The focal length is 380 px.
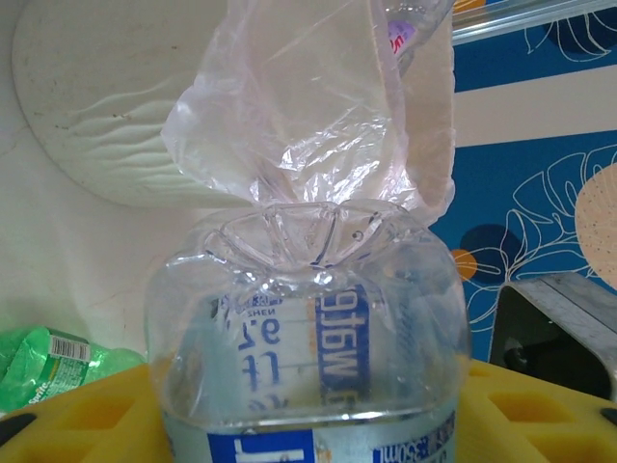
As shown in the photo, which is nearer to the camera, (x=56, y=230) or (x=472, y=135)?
(x=56, y=230)

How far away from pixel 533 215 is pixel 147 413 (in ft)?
2.41

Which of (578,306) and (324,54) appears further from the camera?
(324,54)

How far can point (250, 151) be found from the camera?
0.18 m

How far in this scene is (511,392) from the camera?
7.0 centimetres

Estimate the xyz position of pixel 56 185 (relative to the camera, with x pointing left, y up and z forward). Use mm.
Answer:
(217, 39, 323)

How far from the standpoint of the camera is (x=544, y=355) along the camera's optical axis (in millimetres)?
101

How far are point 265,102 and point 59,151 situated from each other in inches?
9.03

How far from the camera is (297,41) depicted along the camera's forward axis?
157 mm

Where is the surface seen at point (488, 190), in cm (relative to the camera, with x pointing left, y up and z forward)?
(-33.3, 7.5, 70.1)

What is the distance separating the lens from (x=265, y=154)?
183mm

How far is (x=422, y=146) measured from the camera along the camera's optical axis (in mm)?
355

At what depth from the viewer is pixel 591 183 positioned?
62.6 centimetres

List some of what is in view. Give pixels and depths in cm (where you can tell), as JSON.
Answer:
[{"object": "clear bottle", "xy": [308, 290]}, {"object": "slick printed blue label", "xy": [280, 451]}, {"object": "bag", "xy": [317, 106], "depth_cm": 16.9}]

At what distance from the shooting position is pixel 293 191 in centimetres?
20.2

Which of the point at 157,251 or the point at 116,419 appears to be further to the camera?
the point at 157,251

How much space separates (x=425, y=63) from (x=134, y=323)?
39.2 cm

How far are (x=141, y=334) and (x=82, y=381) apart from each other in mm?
114
